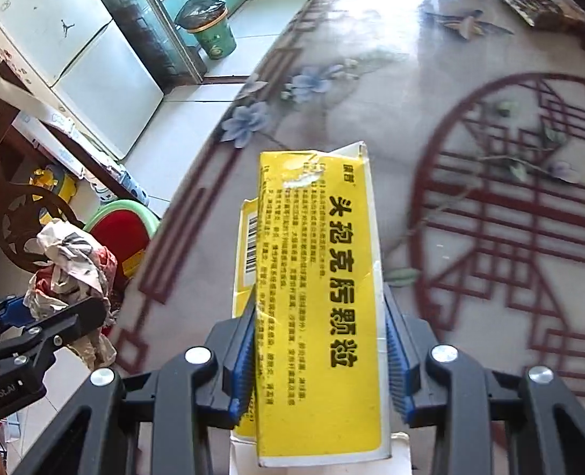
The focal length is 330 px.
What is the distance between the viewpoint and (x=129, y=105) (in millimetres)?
1525

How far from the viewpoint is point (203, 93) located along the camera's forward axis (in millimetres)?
1639

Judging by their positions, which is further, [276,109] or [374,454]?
[276,109]

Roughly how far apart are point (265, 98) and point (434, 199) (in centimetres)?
22.8

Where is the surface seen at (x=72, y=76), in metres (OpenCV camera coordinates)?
(-1.047, -0.708, 1.150)

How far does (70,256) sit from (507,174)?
0.338 metres

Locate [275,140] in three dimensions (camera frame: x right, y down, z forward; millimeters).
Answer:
(-19, -100, 333)

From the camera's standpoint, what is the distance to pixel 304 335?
0.309ft

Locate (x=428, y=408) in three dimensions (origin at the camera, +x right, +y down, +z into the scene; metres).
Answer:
(0.030, 0.040, 0.064)

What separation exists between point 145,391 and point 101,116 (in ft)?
5.681

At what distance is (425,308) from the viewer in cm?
22.6

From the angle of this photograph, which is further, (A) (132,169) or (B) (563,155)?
(A) (132,169)

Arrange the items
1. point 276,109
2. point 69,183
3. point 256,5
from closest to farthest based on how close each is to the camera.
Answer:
point 276,109 → point 69,183 → point 256,5

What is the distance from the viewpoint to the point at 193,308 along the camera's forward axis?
0.282 meters

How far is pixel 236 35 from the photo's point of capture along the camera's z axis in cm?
184.1

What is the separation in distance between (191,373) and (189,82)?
1980 millimetres

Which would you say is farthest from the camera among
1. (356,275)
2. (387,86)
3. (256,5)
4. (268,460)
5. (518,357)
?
(256,5)

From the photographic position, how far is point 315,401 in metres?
0.086

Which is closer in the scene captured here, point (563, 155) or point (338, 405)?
point (338, 405)

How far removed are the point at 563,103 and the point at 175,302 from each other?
1.500 ft

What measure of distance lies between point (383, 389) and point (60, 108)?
173.7 cm

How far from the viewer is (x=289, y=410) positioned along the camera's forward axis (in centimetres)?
8.5

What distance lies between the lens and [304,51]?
38.6 cm
